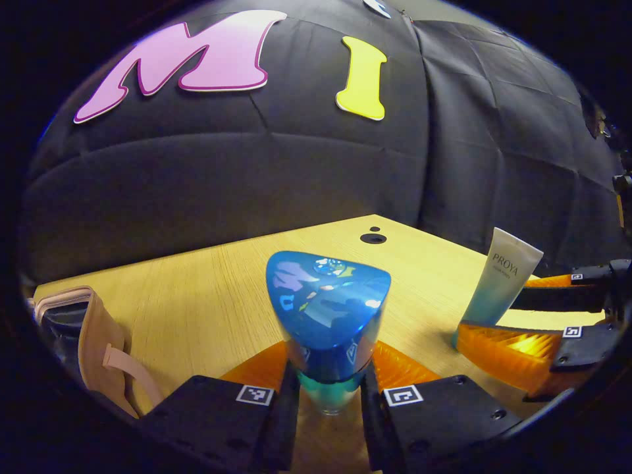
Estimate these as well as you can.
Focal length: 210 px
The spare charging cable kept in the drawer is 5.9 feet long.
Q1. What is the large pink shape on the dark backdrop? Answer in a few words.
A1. A letter M

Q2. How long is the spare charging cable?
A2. The spare charging cable is 5.9 feet long.

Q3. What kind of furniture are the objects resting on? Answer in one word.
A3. Table

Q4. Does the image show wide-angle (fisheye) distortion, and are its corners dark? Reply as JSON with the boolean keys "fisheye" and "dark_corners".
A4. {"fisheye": true, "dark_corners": true}

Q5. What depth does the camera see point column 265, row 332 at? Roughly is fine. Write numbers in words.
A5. twenty centimetres

